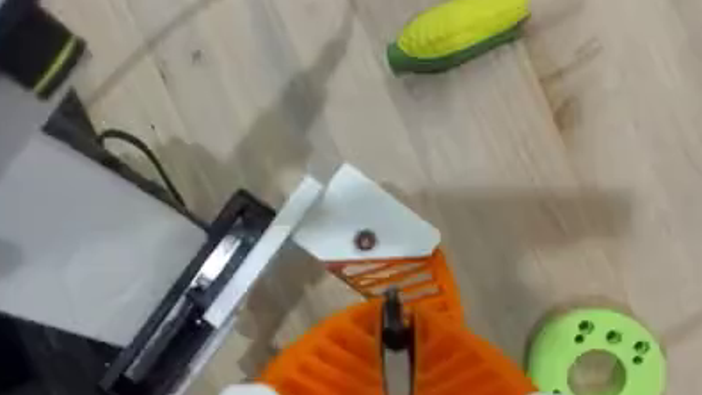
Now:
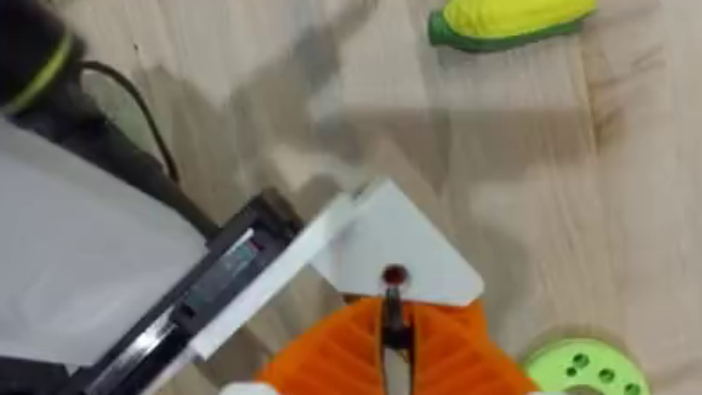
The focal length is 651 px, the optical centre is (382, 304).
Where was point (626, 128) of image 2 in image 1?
[583, 111]
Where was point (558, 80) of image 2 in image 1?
[513, 82]
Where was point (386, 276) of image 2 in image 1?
[357, 241]
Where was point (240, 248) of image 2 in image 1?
[232, 234]
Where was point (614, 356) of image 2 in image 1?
[618, 319]
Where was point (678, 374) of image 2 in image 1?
[686, 327]
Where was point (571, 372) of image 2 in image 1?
[579, 339]
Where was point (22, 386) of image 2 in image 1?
out of view
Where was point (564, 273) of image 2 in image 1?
[555, 250]
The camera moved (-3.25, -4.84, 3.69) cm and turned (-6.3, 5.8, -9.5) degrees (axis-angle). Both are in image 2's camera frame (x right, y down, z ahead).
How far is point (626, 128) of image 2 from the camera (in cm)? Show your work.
In image 1: (583, 111)
Lens distortion: small
Without the rotation = (583, 111) rotated by (6.3, -5.8, 9.5) degrees = (554, 69)
Disparity in x = 554 − 626 = -72 px
Pixels from centre = 554 − 382 = 172 px
Depth = (focal length × move right − pixels from centre × move ahead) / disparity = (651 × (-3.25) − 172 × 3.69) / (-72) = (-2115.75 − 634.68) / (-72) = -2750.43 / (-72) = 38.2 cm
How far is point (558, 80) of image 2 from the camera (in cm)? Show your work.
In image 1: (513, 82)
Lens distortion: small
Without the rotation = (513, 82) rotated by (6.3, -5.8, 9.5) degrees = (491, 24)
Disparity in x = 491 − 558 = -67 px
Pixels from centre = 491 − 382 = 109 px
Depth = (focal length × move right − pixels from centre × move ahead) / disparity = (651 × (-3.25) − 109 × 3.69) / (-67) = (-2115.75 − 402.21) / (-67) = -2517.96 / (-67) = 37.6 cm
